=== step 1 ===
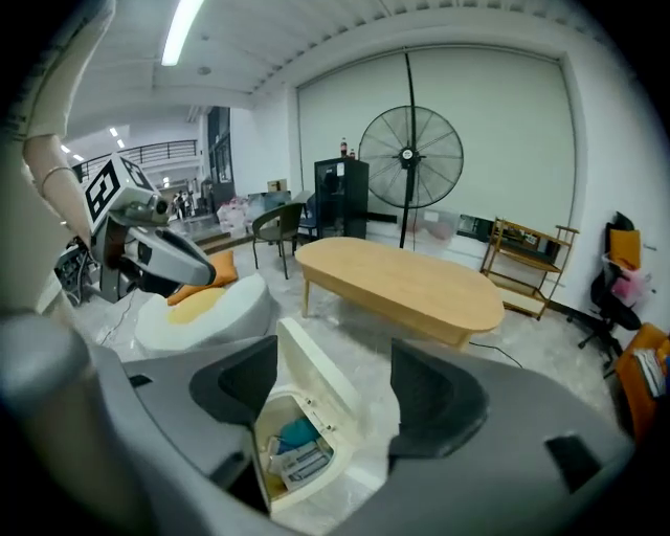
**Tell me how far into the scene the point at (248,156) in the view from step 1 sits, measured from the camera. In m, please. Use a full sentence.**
The z-distance from the camera to the point at (248,156) in the view from step 1 is 2.73 meters.

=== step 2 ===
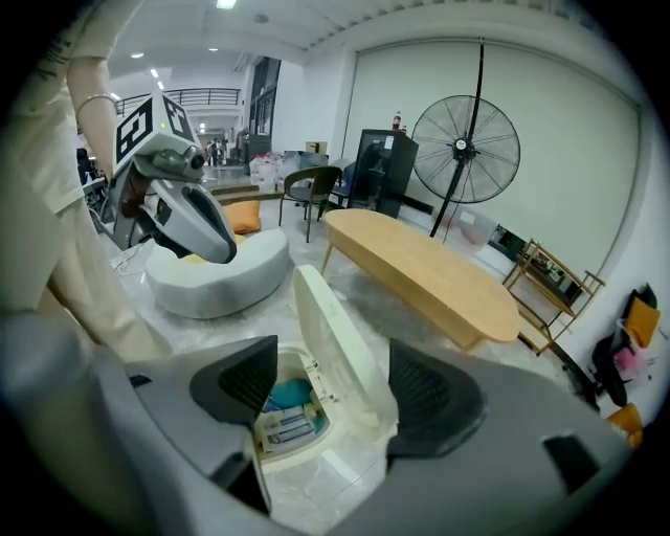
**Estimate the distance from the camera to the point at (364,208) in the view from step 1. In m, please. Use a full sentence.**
The point at (364,208) in the view from step 1 is at a depth of 1.55 meters.

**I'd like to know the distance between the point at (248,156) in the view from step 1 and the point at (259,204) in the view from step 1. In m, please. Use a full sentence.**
In the real scene, the point at (248,156) in the view from step 1 and the point at (259,204) in the view from step 1 are separated by 1.61 meters, point to point.

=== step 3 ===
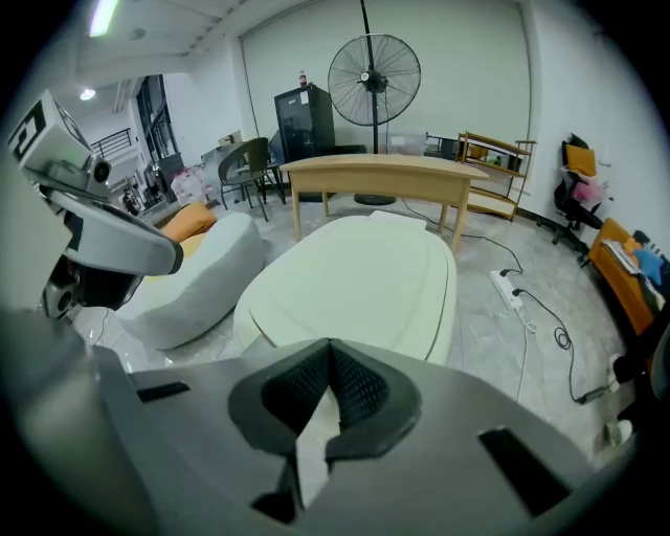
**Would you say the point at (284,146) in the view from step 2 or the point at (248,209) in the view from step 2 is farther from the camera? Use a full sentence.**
Of the point at (284,146) in the view from step 2 and the point at (248,209) in the view from step 2, the one sitting further away is the point at (284,146) in the view from step 2.

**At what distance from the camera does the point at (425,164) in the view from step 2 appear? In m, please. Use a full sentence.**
The point at (425,164) in the view from step 2 has a depth from the camera of 0.99 meters.

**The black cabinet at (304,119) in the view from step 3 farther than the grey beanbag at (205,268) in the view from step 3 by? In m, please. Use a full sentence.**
Behind the grey beanbag at (205,268) in the view from step 3, at a greater camera distance, sits the black cabinet at (304,119) in the view from step 3, by 0.55 meters.

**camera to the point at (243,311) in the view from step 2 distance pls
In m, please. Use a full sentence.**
As far as I can tell, the point at (243,311) in the view from step 2 is 0.77 meters from the camera.

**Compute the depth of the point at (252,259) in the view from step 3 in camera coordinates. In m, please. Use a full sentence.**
The point at (252,259) in the view from step 3 lies at roughly 0.71 meters from the camera.

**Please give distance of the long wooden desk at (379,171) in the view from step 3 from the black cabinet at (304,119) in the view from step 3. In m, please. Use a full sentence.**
Measured in 3D, the distance from the long wooden desk at (379,171) in the view from step 3 to the black cabinet at (304,119) in the view from step 3 is 1.08 meters.

